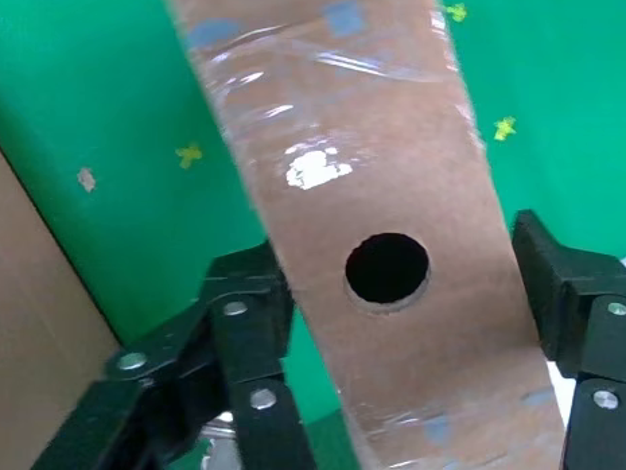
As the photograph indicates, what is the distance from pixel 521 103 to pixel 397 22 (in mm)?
290

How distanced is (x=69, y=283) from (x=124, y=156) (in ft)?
0.26

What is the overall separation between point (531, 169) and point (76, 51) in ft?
0.96

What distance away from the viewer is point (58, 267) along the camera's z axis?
0.35m

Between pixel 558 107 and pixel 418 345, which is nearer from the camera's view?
pixel 418 345

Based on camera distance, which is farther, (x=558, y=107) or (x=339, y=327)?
(x=558, y=107)

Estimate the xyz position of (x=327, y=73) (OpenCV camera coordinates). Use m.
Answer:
(0.003, -0.034, 0.121)

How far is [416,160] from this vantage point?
125 millimetres

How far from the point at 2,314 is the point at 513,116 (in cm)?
31.3

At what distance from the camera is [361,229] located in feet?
0.42

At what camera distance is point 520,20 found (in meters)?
0.36

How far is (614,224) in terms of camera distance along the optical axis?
416mm

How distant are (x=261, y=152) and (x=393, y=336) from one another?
5.1cm

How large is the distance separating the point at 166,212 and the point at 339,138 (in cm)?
25.8

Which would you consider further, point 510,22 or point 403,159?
point 510,22

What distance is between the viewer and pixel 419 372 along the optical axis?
137 mm

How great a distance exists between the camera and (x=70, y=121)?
0.34 m

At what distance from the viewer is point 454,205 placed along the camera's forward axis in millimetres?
127

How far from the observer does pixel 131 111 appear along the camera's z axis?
0.34m

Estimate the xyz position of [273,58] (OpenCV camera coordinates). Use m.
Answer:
(-0.008, -0.036, 0.121)

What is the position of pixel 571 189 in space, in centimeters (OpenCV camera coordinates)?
(18.5, -3.3, 40.2)
